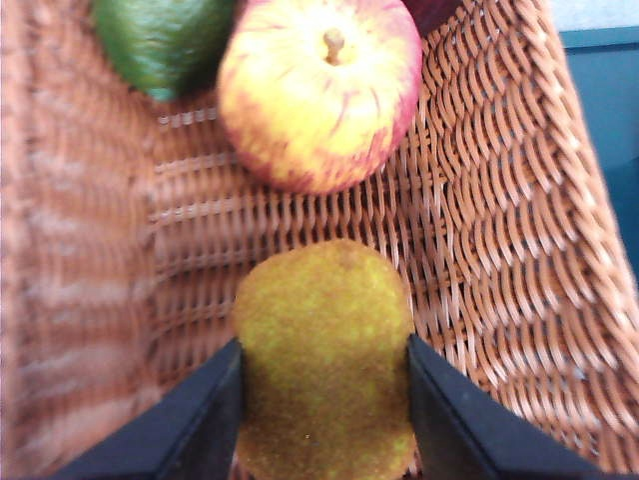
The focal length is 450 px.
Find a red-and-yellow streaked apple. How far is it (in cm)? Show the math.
Pixel: (319, 90)
Opposite edges: (218, 97), (418, 97)
Apparent span = 418 − 218 = 200 px
Physical span ≈ 6.7 cm
Distance = focal length × physical span / apparent span = 450 × 6.7 / 200 = 15.1 cm
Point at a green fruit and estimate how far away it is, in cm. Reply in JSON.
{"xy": [161, 41], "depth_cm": 16.5}
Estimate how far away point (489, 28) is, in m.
0.184
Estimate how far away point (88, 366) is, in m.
0.148
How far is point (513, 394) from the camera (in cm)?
17.4
